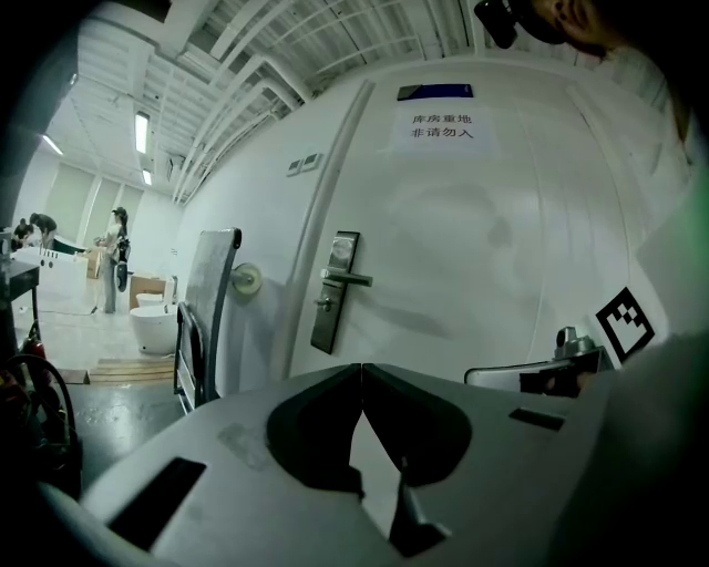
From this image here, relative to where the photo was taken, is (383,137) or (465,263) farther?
(383,137)

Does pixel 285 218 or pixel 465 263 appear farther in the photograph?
pixel 285 218

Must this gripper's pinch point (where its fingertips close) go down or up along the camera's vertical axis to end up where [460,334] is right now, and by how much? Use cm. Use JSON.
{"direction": "down", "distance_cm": 5.1}

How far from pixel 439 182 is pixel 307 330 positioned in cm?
52.9

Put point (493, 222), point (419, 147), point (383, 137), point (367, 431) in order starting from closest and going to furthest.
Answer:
point (493, 222), point (367, 431), point (419, 147), point (383, 137)

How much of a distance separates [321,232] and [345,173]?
21.1 centimetres

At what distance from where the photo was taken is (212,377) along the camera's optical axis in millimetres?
454

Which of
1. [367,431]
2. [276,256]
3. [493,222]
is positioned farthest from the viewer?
[276,256]

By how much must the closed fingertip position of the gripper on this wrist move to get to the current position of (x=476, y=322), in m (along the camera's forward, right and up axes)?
(0.178, 0.230, -0.026)

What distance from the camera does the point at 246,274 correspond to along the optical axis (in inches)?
22.76

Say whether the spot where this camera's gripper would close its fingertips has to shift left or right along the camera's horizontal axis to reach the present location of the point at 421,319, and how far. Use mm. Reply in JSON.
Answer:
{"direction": "right", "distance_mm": 128}

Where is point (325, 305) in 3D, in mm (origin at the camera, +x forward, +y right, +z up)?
(433, -84, -58)

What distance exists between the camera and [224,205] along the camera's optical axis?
1.12 metres

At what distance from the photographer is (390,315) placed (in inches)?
14.47

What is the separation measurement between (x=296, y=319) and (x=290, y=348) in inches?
3.78

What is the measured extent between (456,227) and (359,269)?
248mm

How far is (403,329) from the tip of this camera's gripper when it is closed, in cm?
26.2

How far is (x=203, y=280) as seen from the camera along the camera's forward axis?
0.57 metres

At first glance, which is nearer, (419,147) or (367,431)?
(367,431)

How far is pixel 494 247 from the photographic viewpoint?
0.29 m

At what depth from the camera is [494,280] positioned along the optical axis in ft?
0.92

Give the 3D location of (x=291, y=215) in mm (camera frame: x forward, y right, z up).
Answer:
(620, -261, 272)

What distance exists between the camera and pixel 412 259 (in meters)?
0.36

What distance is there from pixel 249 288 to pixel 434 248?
65.8cm

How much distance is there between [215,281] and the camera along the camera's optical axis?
487mm

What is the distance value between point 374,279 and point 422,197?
0.23m

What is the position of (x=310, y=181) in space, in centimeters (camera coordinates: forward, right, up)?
(60.2, -18.7, 41.2)
